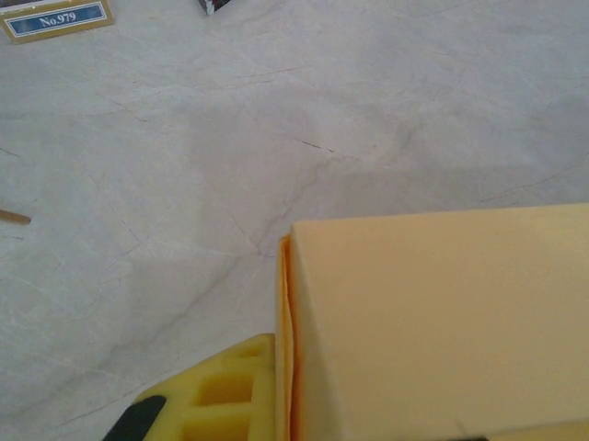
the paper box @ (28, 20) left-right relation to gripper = left
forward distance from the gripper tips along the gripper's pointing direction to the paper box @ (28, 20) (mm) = 166
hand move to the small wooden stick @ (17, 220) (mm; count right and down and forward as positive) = (-124, -2, +78)
